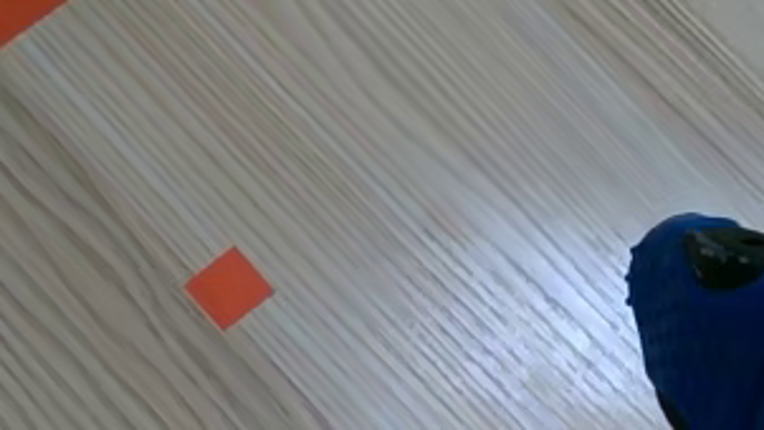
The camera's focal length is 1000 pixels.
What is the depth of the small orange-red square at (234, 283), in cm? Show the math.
True size ≈ 2.0 cm
Endpoints: (204, 309), (254, 267)
Size in the image = √((254 - 204)² + (309 - 267)²) = 65 px
Distance from the camera = focal length × true size / size in the image = 1000 × 2.0 / 65 = 30.8 cm
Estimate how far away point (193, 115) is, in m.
0.316
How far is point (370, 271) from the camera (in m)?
0.311
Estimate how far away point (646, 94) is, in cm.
34.5
